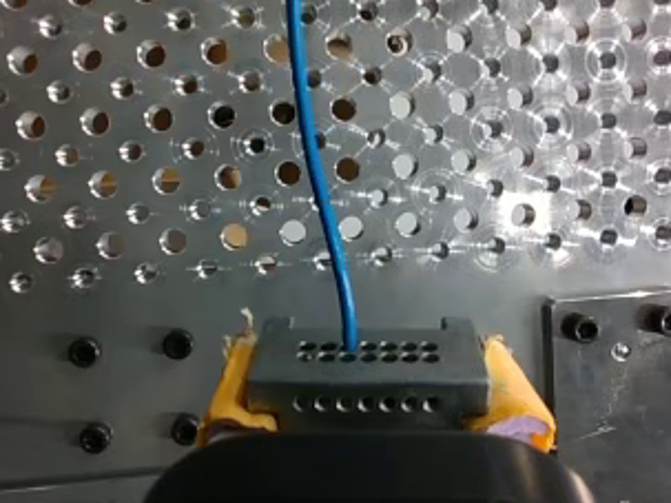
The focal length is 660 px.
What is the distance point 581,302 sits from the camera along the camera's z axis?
23.1 cm

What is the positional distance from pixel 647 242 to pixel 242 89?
0.493 feet

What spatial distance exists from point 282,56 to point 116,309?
100 mm

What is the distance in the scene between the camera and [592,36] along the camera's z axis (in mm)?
225

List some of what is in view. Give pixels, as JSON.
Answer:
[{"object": "connector", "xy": [366, 371]}, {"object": "cable", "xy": [319, 176]}]

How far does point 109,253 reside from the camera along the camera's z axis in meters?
0.225

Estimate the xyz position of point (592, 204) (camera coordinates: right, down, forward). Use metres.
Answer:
(0.090, -0.016, 0.232)

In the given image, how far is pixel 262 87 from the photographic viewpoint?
0.221 m

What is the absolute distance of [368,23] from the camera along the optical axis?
22.1cm

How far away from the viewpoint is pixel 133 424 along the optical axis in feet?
0.759

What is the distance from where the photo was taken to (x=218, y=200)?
22.4cm

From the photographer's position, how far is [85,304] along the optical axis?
226 mm

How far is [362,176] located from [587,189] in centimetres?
7.9

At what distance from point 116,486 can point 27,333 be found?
0.200ft

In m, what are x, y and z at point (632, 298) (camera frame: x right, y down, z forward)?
(0.104, 0.016, 0.232)
